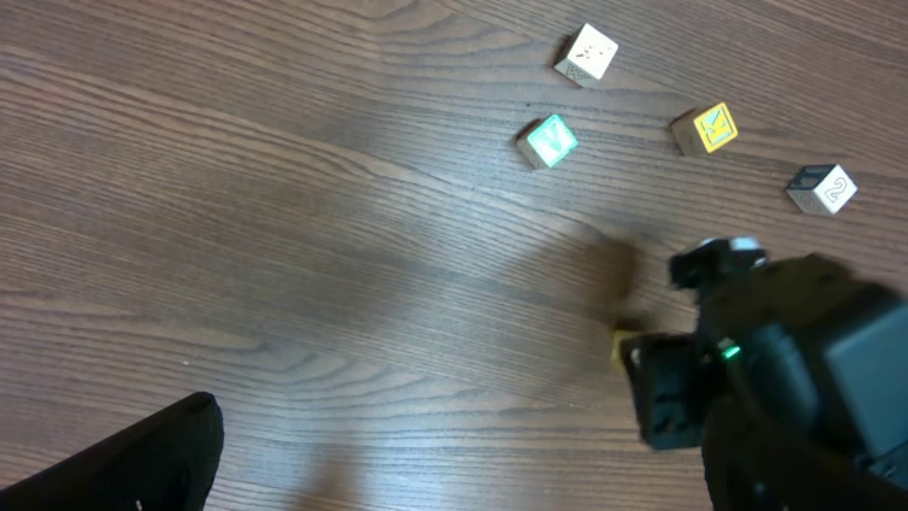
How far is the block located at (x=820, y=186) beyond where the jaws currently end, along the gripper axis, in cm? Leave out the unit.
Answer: 29.6
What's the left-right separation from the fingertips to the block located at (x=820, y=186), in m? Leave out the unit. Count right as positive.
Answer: 0.303
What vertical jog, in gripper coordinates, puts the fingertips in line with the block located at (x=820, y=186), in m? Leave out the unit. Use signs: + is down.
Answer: 0.043
